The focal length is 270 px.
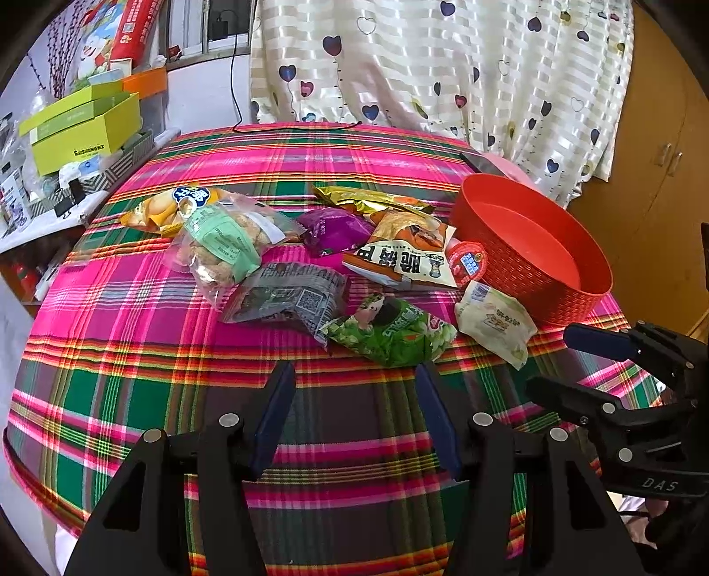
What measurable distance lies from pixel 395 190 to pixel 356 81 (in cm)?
45.9

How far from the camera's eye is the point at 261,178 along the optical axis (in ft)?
1.10

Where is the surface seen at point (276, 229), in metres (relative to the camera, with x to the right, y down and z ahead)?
(-0.059, -0.053, 0.202)

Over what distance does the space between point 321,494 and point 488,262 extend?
0.22 metres

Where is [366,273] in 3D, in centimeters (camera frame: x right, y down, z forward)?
(1.0, -1.8, 20.1)

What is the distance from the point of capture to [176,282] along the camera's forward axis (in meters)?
0.20

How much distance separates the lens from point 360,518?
114 millimetres

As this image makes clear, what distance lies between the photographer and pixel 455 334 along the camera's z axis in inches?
7.63

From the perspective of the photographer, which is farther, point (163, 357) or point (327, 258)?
point (327, 258)

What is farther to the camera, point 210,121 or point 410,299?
point 210,121

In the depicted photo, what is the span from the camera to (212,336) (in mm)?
178

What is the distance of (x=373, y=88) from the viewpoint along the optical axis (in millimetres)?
545

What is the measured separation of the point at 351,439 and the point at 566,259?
0.36 m

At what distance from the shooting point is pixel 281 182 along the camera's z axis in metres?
0.33

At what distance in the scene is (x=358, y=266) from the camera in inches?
7.96

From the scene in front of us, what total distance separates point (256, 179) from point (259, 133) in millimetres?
246

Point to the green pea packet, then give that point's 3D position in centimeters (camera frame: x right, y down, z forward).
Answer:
(390, 330), at (2.3, 2.0, 16.7)

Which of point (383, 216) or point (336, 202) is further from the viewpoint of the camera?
point (336, 202)
